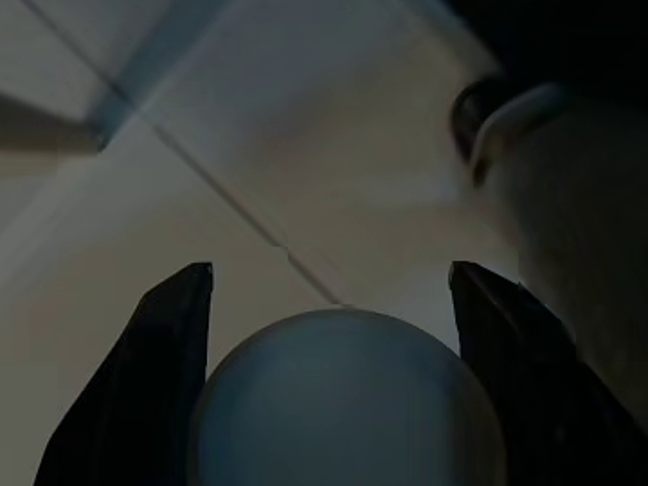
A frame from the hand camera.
Q: What's the distance from my viewpoint to the spot at (450, 146)? Reply in plain English.
A: That's 57.0 centimetres.
Q: Let me know the depth of the spot at (251, 441). Reply in plain English.
A: Looks like 8.3 centimetres.
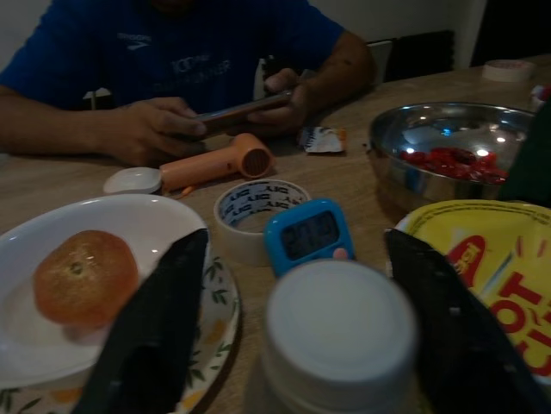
Q: What's the distance from my viewpoint to the spot at (322, 78)? Reply in plain English.
A: That's 54.3 centimetres.
Q: Let me know the depth of the orange fruit located at (84, 278). Reply in plain English.
A: Looks like 19.1 centimetres.
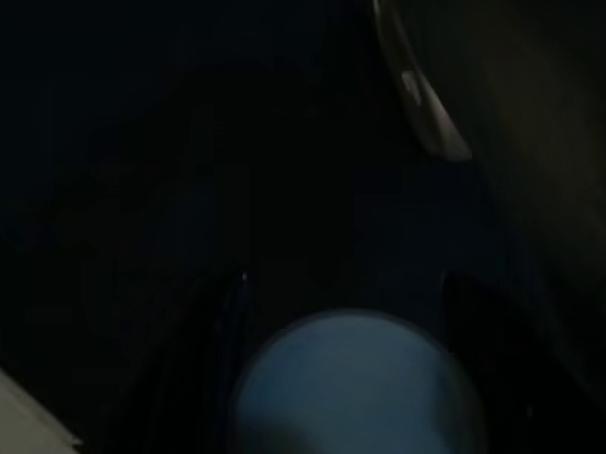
Q: What's the distance from my viewpoint to the spot at (319, 400)? Reply in plain English.
A: That's 8.6 centimetres.
Q: Let me know the depth of the pale blue cap located at (356, 434). Reply in plain English.
A: Looks like 8.3 centimetres.
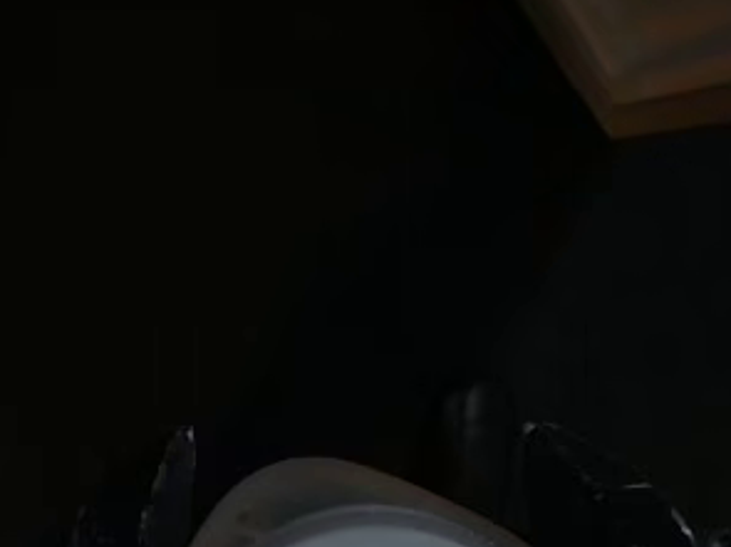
Q: What's the distance from my viewpoint to the spot at (551, 28)? Reply in plain English.
A: That's 72.7 centimetres.
Q: Let me know the depth of the spot at (367, 543). Reply in plain English.
A: Looks like 7.9 centimetres.
